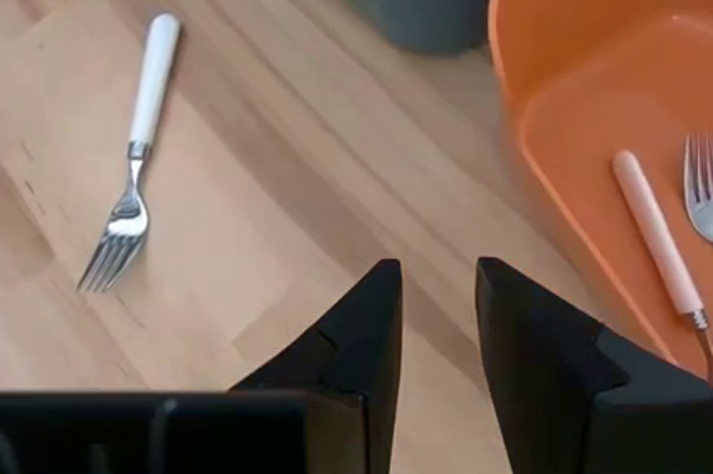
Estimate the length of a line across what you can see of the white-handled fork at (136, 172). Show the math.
Actual size: about 16.5 cm
Endpoints: (104, 291), (178, 19)
Size in pixels = sqrt((178 - 104)^2 + (291 - 19)^2) = 282 px
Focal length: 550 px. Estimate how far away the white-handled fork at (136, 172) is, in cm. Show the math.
Distance = focal length * actual size / size in pixels = 550 * 16.5 / 282 = 32.2 cm
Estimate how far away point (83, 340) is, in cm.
28.7
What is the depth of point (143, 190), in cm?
30.9
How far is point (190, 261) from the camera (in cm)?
29.5
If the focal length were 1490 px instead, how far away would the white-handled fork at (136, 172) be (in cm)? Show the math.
Distance = focal length * actual size / size in pixels = 1490 * 16.5 / 282 = 87.2 cm
